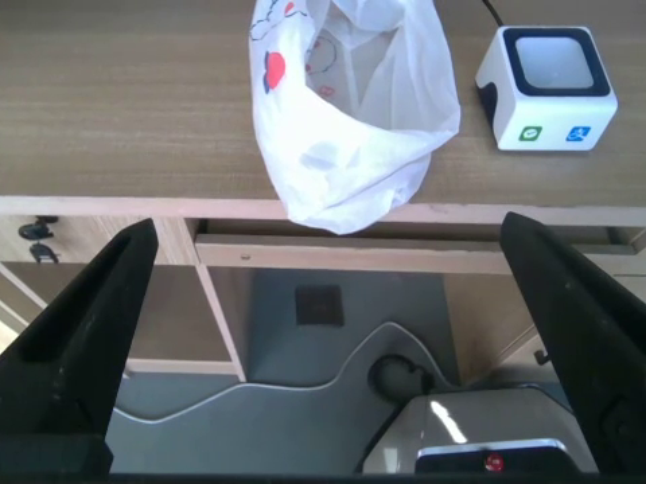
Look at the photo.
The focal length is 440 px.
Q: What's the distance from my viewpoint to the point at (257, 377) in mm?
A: It's about 993 millimetres away.
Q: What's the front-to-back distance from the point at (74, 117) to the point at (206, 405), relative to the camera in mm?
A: 503 millimetres more distance.
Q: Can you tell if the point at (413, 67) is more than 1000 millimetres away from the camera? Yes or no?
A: no
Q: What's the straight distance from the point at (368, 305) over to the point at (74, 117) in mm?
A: About 817 millimetres, straight-line.
